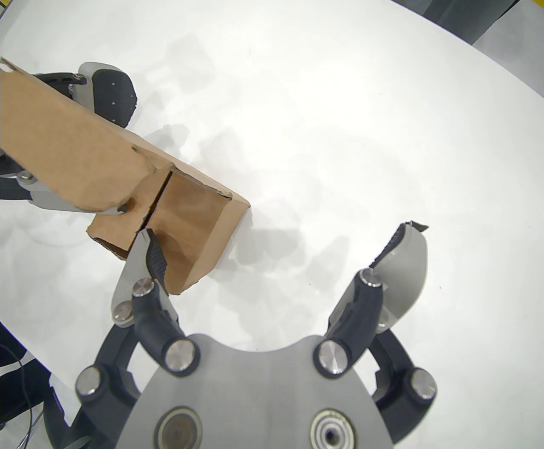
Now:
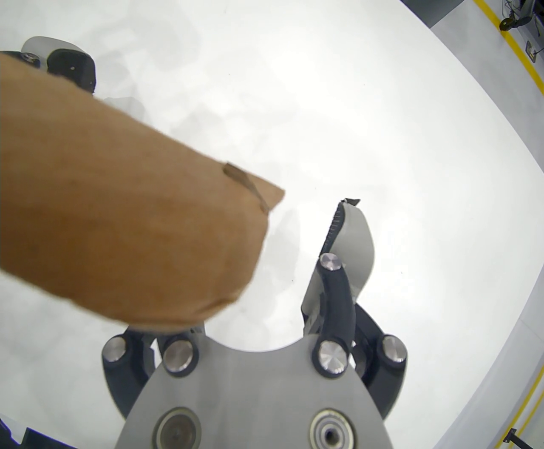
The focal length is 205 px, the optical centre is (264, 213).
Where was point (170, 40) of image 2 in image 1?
[197, 70]
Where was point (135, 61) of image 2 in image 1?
[171, 90]
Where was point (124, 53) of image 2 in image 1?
[163, 84]
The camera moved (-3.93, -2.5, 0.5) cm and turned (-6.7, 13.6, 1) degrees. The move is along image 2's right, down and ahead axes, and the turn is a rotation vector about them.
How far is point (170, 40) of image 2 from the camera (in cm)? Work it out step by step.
Same point in image 1: (197, 70)
Lens distortion: too large to triangulate
Depth ≈ 16.4 cm
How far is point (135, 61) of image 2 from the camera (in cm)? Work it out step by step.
Same point in image 1: (171, 90)
Lens distortion: too large to triangulate
Depth ≈ 16.1 cm
